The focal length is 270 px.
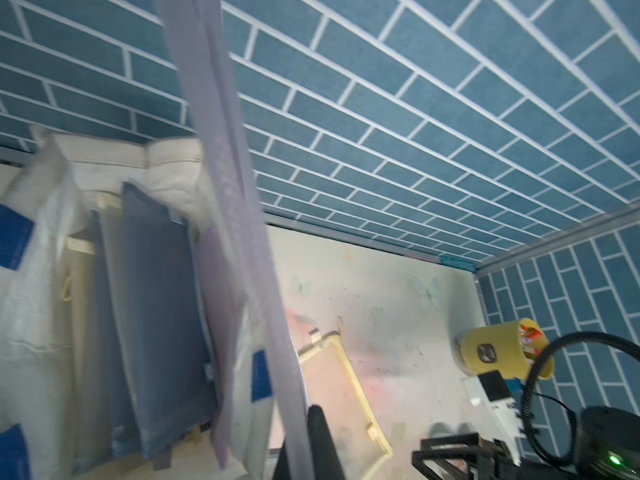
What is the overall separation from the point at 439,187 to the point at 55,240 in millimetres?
567

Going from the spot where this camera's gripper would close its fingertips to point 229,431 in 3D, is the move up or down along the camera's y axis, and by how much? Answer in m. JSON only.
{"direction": "down", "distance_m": 0.099}

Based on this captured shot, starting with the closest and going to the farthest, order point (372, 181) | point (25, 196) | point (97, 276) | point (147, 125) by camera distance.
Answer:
1. point (25, 196)
2. point (97, 276)
3. point (147, 125)
4. point (372, 181)

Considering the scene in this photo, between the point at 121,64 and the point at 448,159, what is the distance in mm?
479

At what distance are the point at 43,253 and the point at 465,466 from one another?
317mm

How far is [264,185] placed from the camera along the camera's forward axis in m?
0.504

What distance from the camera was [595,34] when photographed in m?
0.311

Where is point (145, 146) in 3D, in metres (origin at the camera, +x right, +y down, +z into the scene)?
(-0.168, -0.084, 0.254)

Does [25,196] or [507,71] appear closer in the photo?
[25,196]

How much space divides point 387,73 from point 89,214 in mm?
368

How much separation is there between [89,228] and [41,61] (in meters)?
0.202

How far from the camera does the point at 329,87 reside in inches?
13.78

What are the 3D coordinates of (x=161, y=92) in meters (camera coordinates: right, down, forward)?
(-0.207, -0.178, 0.347)

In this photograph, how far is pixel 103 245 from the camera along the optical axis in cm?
26.5

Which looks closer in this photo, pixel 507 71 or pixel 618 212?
pixel 507 71

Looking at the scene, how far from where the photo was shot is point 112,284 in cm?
25.2

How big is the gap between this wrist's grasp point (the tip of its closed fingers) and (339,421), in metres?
0.448

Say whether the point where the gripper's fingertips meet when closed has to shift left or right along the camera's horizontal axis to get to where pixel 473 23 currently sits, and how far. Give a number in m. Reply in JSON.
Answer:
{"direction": "right", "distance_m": 0.163}

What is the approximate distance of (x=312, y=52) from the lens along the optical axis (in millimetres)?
314

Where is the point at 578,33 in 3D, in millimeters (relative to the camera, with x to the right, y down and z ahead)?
(277, -208, 309)

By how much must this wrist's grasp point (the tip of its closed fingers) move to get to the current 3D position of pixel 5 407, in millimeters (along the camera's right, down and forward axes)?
(-204, 48, 71)

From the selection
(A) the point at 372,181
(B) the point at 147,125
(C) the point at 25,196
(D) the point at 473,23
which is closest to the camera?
(C) the point at 25,196

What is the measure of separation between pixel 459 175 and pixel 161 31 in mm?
483

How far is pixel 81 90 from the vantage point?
33.6 cm

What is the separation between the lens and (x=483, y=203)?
1.925 ft

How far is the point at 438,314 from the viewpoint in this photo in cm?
69.5
